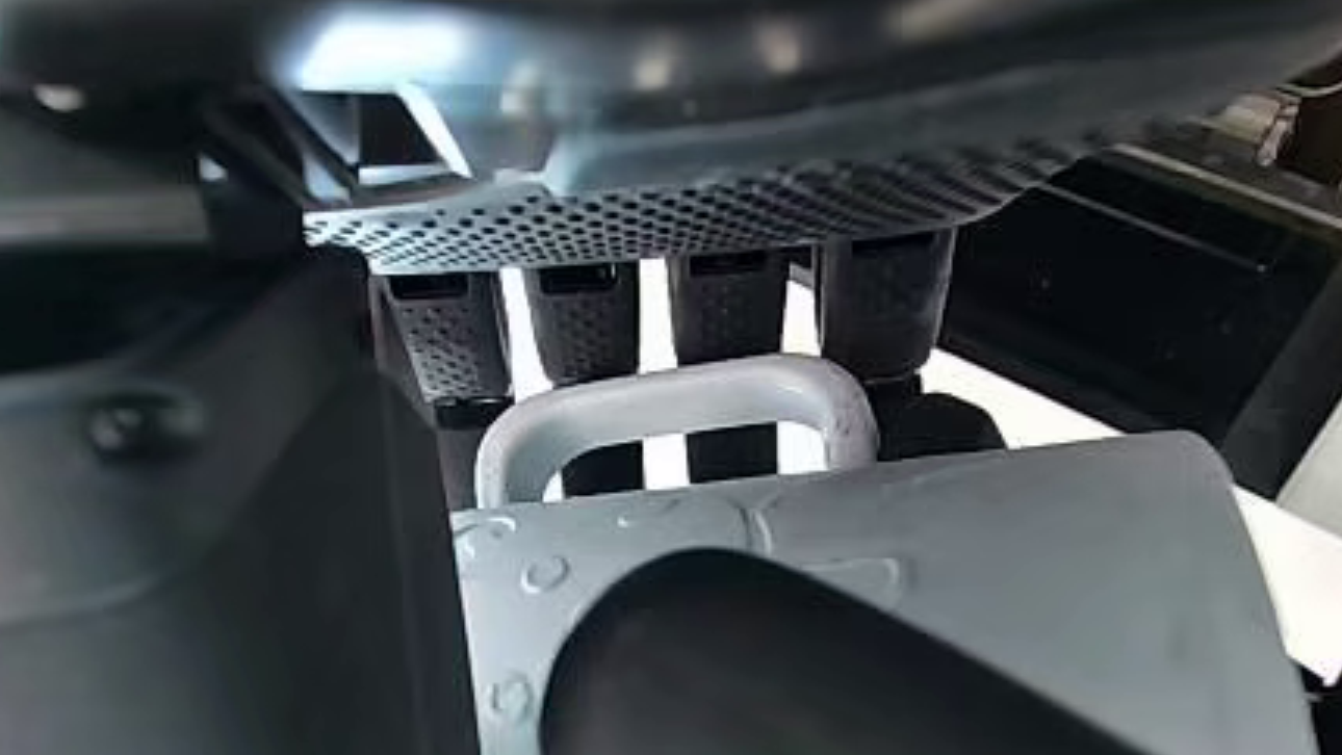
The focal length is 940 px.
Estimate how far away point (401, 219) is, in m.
0.083
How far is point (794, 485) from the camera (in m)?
0.090
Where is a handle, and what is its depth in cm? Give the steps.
Position in the image: (544, 432)
Edges: (482, 447), (870, 405)
Span in the image = √((870 - 482)² + (447 - 405)²) = 390 px
Actual span ≈ 5.3 cm
Depth = focal length · actual span / span in the image = 940 · 5.3 / 390 = 12.8 cm
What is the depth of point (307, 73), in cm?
4.8
